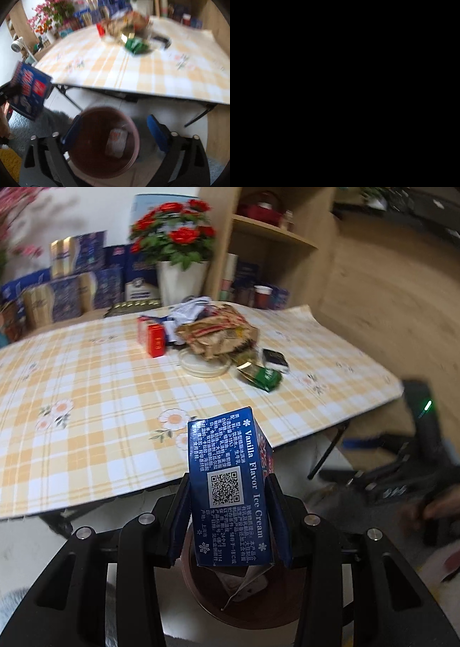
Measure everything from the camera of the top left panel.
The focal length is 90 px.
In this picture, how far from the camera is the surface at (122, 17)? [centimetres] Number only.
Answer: 18.3
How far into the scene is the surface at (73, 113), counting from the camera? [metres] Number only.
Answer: 0.719
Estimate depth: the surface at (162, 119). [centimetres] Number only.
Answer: 54.1
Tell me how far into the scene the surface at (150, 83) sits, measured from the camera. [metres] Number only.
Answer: 0.141
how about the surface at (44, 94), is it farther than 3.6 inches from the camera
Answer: yes
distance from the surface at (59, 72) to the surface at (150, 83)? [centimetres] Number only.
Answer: 25.4
